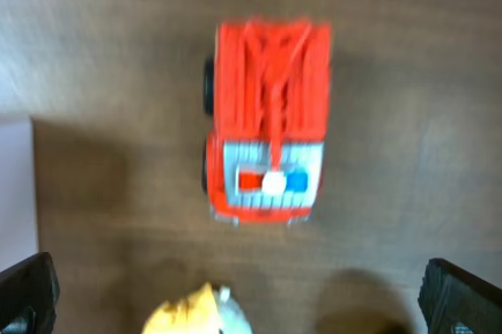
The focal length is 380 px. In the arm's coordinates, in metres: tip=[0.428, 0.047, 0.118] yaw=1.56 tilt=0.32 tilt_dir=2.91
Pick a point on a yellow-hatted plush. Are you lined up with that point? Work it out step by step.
Yellow-hatted plush: at (183, 323)
Where the gripper would land: (234, 201)
Gap right in the image ≈ -0.024 m
Gap up in the image ≈ -0.070 m
Image right, in the arm's axes = (cos(yaw), sin(yaw)) = (cos(1.56), sin(1.56)) = (0.011, 1.000)
Image up, in the arm's axes = (-sin(yaw), cos(yaw)) = (-1.000, 0.011)
Move = gap right × image right + gap up × image up = -0.024 × (0.011, 1.000) + (-0.070) × (-1.000, 0.011) = (0.070, -0.025) m
New position = tip + move = (0.428, 0.047) + (0.070, -0.025) = (0.498, 0.022) m
Length of the move = √(0.070² + (-0.025)²) = 0.074 m
Lined up (within 0.02 m)? 0.074 ≥ 0.02, so no
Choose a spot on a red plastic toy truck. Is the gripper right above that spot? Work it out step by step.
Red plastic toy truck: at (267, 76)
Where the gripper would land: (234, 201)
Gap right in the image ≈ 0.013 m
Gap up in the image ≈ 0.051 m
Image right, in the arm's axes = (cos(yaw), sin(yaw)) = (cos(1.56), sin(1.56)) = (0.011, 1.000)
Image up, in the arm's axes = (-sin(yaw), cos(yaw)) = (-1.000, 0.011)
Move = gap right × image right + gap up × image up = 0.013 × (0.011, 1.000) + 0.051 × (-1.000, 0.011) = (-0.051, 0.014) m
New position = tip + move = (0.428, 0.047) + (-0.051, 0.014) = (0.377, 0.061) m
Length of the move = √((-0.051)² + 0.014²) = 0.053 m
Lined up (within 0.02 m)? 0.053 ≥ 0.02, so no
